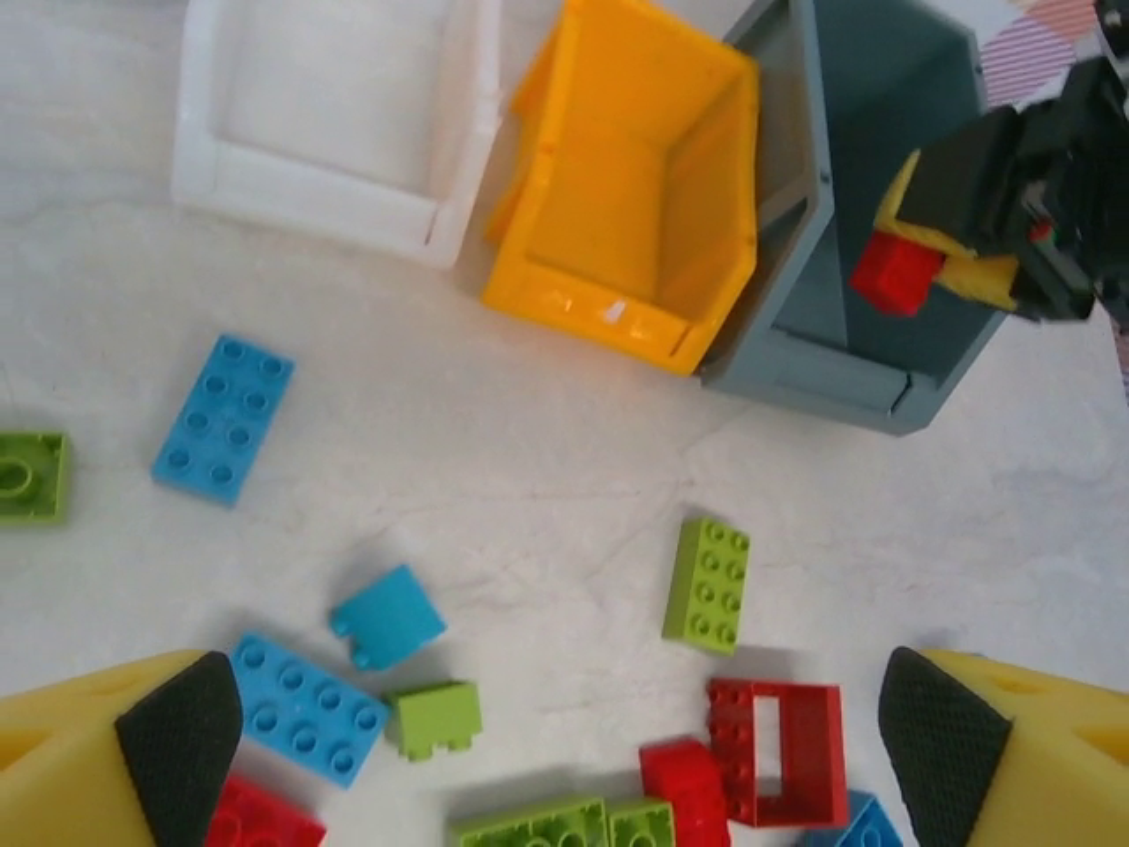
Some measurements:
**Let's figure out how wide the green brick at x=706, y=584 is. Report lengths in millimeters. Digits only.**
37

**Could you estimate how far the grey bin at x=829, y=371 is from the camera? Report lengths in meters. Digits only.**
0.376

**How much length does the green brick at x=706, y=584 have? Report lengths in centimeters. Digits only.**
6.5

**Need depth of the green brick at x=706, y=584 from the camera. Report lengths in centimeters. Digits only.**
34.4

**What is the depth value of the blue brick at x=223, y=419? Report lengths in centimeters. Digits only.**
27.1

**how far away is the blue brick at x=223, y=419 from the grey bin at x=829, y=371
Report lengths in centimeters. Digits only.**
30.0

